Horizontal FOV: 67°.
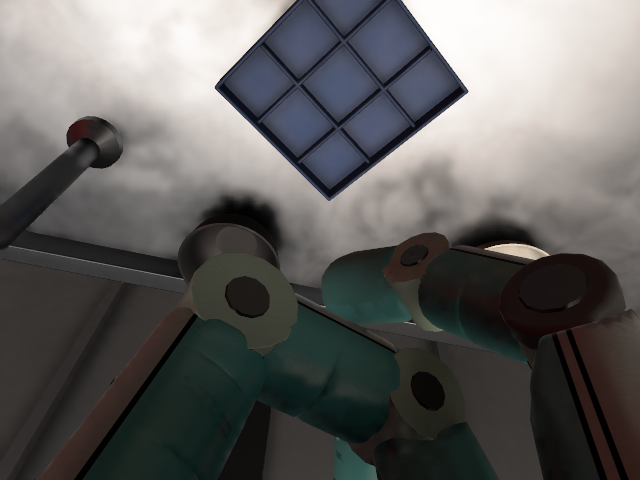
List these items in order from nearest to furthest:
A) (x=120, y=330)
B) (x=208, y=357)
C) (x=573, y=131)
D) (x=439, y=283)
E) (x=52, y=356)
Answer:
1. (x=208, y=357)
2. (x=439, y=283)
3. (x=573, y=131)
4. (x=52, y=356)
5. (x=120, y=330)

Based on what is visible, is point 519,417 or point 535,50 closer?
point 535,50

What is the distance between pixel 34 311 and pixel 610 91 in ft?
3.684

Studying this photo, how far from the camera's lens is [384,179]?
1.394 ft

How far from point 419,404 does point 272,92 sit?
1.107 ft

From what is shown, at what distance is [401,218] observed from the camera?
446 millimetres

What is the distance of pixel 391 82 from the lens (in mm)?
363

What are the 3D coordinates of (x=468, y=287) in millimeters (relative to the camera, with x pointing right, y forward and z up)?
(27, 90, -9)

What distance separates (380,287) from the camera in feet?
0.359

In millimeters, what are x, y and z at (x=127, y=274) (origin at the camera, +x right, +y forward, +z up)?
(-182, 459, -33)

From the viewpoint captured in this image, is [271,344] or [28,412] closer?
[271,344]

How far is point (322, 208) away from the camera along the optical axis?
0.443 metres

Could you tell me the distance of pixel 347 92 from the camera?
0.378 meters

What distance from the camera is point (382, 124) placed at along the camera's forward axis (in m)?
0.392

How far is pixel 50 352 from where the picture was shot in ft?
3.227

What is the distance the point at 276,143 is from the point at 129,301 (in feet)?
2.929

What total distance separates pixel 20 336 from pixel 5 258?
0.660m

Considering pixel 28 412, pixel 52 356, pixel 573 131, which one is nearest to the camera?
pixel 573 131

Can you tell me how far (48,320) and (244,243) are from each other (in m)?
0.802

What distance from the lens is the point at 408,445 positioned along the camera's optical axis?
77 millimetres

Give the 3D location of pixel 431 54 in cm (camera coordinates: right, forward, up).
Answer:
(8.3, 36.1, 13.8)

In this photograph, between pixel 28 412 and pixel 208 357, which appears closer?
pixel 208 357
